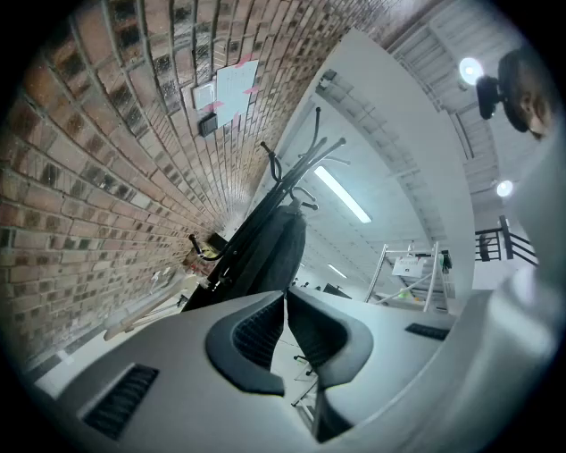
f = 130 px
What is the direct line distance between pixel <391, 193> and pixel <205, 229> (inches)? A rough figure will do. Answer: approx 109in
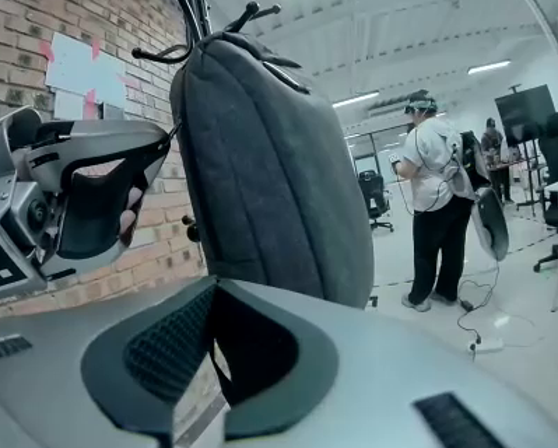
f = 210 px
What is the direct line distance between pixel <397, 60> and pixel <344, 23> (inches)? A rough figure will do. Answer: approx 64in
